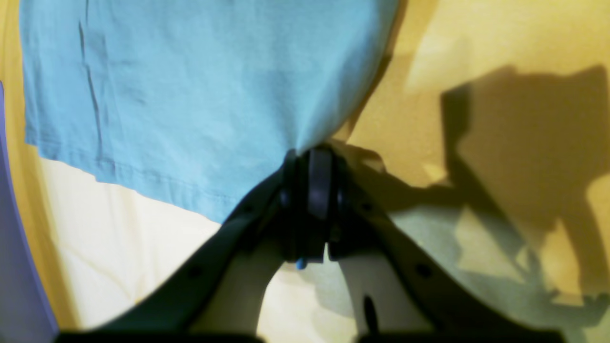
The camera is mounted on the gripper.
The spot at x=368, y=260 is at a depth of 7.7 cm.
From where the picture was taken, the spot at x=380, y=257 is about 6.9 cm away.
The depth gap between the spot at x=417, y=52 and the farther spot at x=47, y=15 is 8.4 cm.
Relative to the camera, the spot at x=415, y=136 sits at a depth of 10.8 cm.
Measured from the camera, the spot at x=587, y=270 is 9.5 cm away.
The distance from the spot at x=380, y=257 to the spot at x=415, y=136 is 6.0 cm.
A straight line from the spot at x=526, y=300 to the spot at x=417, y=52 would be 11.2 cm long.
